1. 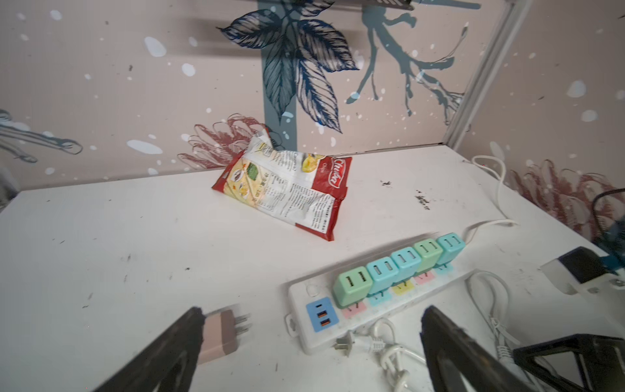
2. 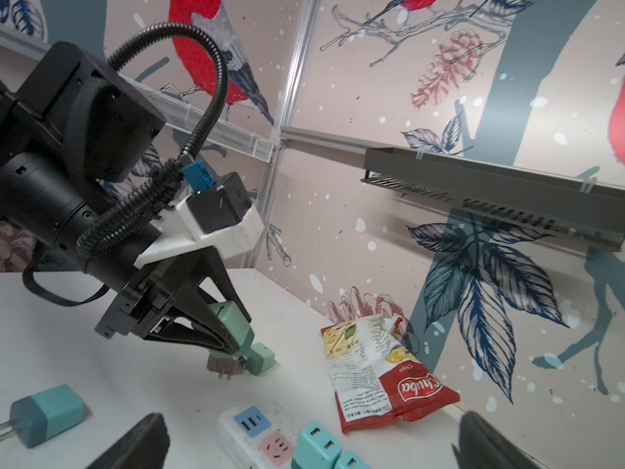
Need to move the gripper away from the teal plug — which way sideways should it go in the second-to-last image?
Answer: left
